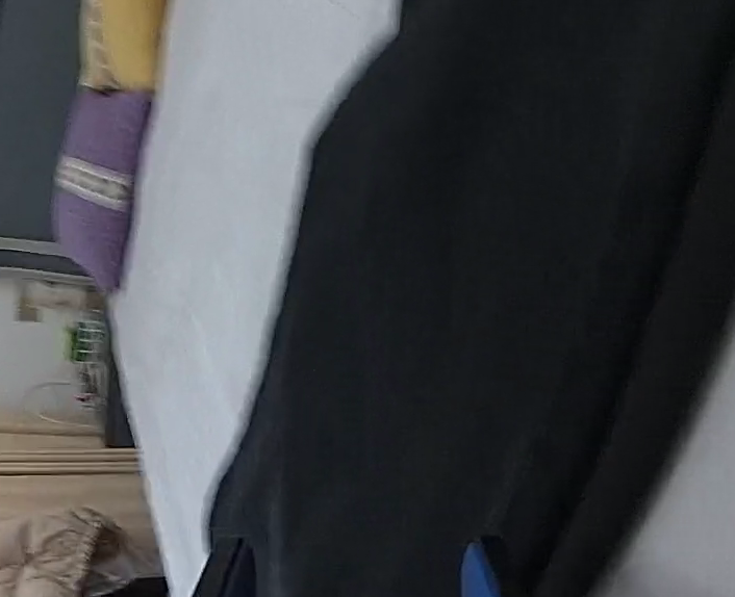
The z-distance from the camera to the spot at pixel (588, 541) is 14.1 cm.
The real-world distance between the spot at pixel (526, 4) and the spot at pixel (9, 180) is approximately 230.4 cm.
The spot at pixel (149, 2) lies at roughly 113.8 cm from the camera.
